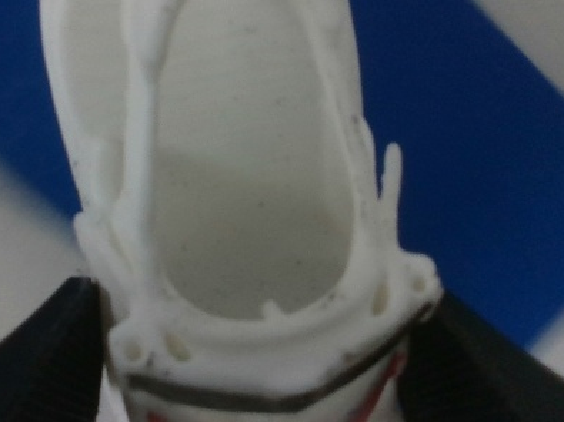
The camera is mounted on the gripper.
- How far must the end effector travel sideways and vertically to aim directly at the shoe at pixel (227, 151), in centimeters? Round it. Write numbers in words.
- Zero centimetres left; three centimetres up.
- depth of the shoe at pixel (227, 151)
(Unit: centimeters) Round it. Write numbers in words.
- Thirteen centimetres.
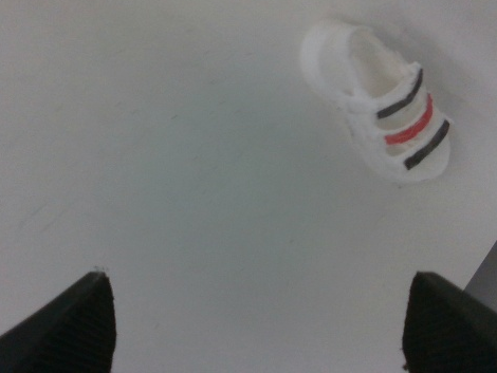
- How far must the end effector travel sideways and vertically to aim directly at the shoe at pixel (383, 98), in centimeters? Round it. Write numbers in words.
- Eight centimetres right; two centimetres up.
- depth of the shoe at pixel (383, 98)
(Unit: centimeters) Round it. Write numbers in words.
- Twenty-eight centimetres.
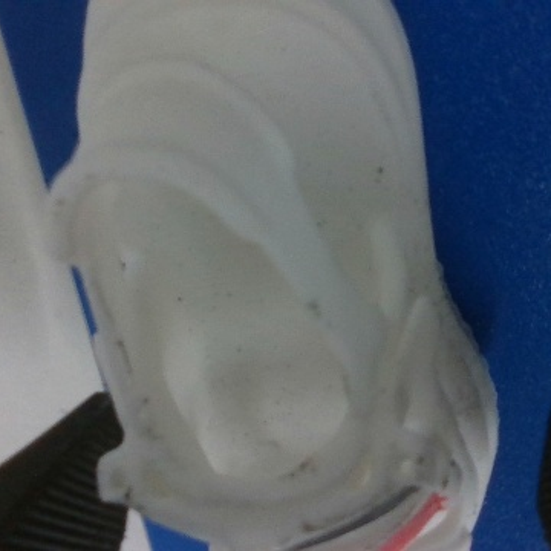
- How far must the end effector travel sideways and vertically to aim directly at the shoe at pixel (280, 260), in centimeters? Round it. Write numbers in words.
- One centimetre left; four centimetres up.
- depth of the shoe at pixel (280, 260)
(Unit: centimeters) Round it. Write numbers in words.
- Eleven centimetres.
